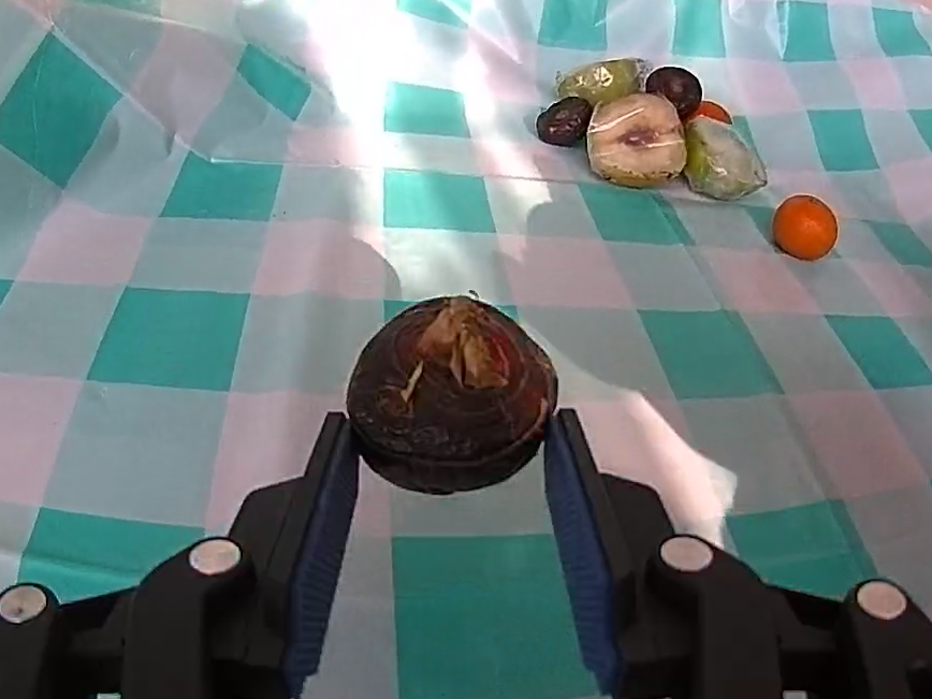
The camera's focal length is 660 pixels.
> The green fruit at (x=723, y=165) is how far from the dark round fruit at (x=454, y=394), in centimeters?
approximately 31.9 centimeters
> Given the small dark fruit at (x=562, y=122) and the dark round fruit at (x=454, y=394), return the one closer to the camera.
the dark round fruit
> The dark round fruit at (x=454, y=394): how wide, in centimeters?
approximately 3.7 centimeters
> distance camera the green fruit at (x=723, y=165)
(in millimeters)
approximately 374 millimeters
